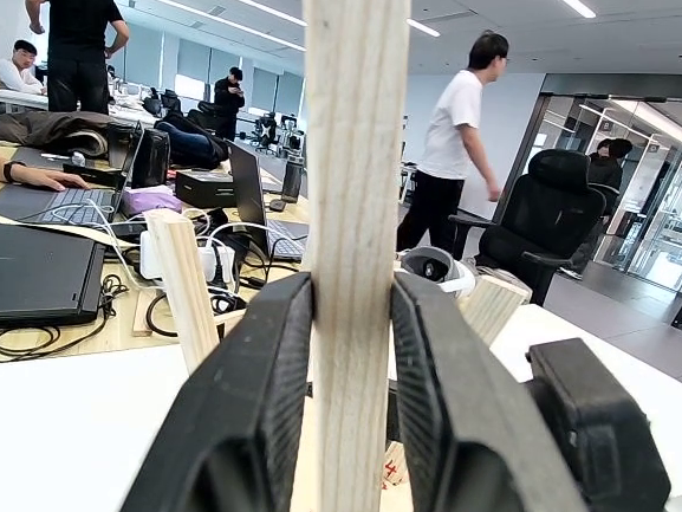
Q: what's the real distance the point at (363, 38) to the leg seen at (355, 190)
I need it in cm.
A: They're about 3.2 centimetres apart.
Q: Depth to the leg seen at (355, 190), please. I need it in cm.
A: 8.7 centimetres, roughly.
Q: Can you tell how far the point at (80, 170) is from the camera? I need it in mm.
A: 1190 millimetres, roughly.
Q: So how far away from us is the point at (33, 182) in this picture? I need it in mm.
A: About 994 millimetres from the camera.
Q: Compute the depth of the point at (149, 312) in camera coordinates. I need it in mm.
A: Its depth is about 545 millimetres.
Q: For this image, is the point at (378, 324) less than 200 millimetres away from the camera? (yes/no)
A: Yes.
